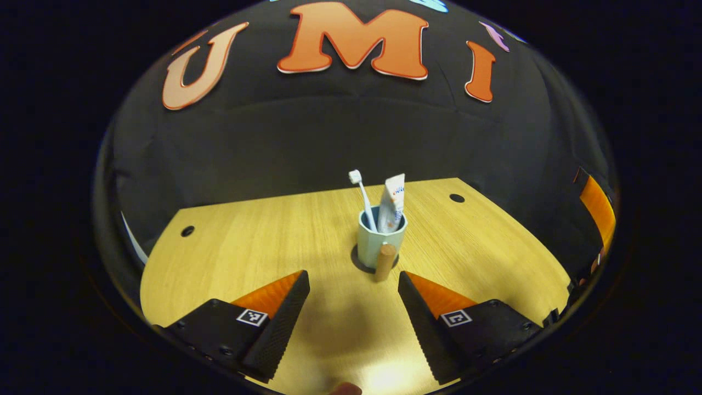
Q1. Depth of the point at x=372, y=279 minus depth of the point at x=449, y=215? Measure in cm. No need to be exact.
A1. -14

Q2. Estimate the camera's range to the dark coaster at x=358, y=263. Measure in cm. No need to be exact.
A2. 32

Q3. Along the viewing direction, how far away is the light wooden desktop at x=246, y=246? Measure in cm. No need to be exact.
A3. 35

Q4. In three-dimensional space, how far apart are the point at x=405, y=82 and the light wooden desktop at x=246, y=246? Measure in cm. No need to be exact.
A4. 62

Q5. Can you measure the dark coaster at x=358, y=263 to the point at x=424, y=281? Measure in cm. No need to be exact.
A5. 22

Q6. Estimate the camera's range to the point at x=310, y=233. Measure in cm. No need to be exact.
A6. 40

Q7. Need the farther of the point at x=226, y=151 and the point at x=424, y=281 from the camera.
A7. point at x=226, y=151

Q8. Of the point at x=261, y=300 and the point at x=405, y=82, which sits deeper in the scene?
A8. point at x=405, y=82

